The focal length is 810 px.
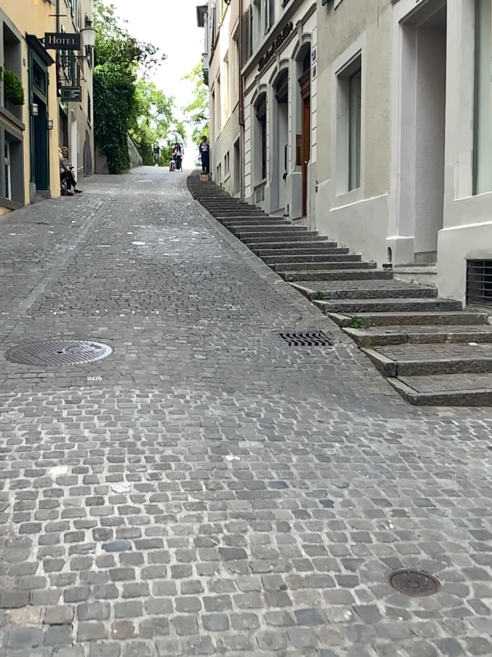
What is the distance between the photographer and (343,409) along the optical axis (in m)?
4.79

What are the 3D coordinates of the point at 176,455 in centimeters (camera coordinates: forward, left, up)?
(388, 33, -61)

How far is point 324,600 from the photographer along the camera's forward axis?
2706 millimetres

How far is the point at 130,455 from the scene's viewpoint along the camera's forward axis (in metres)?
3.85

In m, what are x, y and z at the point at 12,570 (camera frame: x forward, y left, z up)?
(2.79, 0.80, -0.82)

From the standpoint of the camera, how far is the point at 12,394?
14.9 ft

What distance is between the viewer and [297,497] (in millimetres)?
3499

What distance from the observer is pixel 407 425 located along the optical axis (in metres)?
4.63

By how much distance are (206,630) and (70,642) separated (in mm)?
407

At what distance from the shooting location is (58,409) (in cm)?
438

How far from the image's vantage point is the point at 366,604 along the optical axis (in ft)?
8.85

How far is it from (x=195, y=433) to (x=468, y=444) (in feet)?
4.84

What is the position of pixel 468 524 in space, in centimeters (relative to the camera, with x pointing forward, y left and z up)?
(337, -92, -81)

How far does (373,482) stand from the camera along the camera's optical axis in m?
3.74
